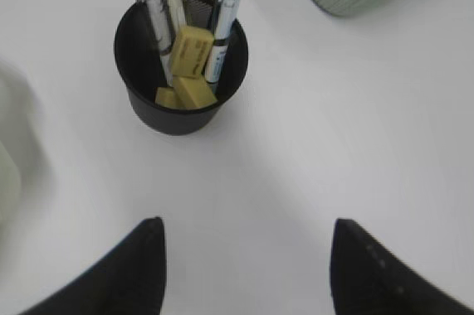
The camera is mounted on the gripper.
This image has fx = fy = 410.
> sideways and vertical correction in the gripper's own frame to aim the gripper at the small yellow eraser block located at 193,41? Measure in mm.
Go 33mm to the left and 40mm up.
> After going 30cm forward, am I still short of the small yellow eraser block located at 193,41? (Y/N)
N
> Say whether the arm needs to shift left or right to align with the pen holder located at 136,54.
My answer: left.
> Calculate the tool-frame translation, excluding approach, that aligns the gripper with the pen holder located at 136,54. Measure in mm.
It's 71mm to the left and 31mm up in the gripper's frame.
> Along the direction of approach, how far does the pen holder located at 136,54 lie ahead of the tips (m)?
0.172m forward.
